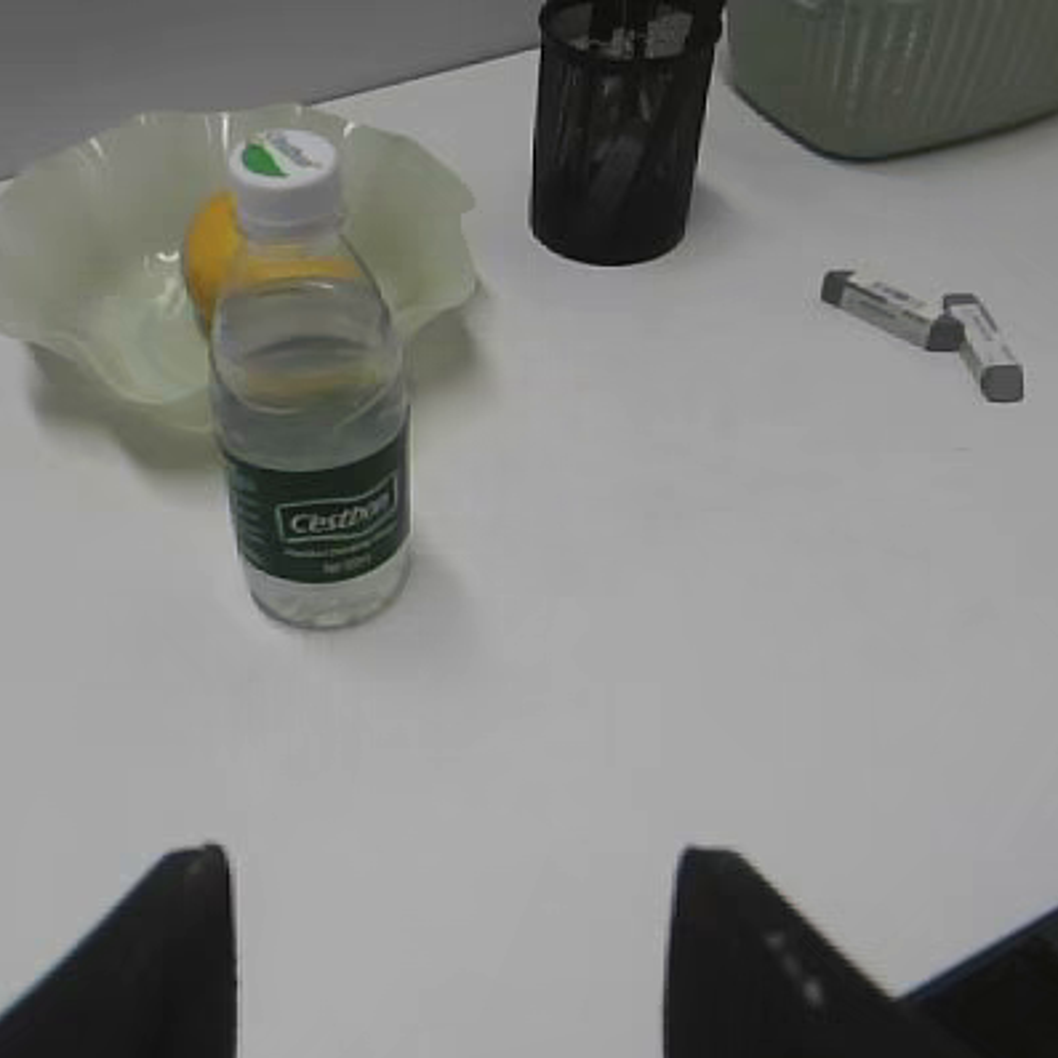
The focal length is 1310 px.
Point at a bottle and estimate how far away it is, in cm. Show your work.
Location: (307, 374)
Edge pixels: (211, 381), (403, 377)
Span in the image = √((403 - 211)² + (381 - 377)²) = 192 px
True span ≈ 5.9 cm
Distance from the camera = focal length · true span / span in the image = 1310 · 5.9 / 192 = 40.3 cm
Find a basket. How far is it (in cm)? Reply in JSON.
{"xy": [859, 78], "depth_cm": 65.3}
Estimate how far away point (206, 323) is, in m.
0.593
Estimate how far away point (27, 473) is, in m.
0.528
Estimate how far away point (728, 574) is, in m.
0.485
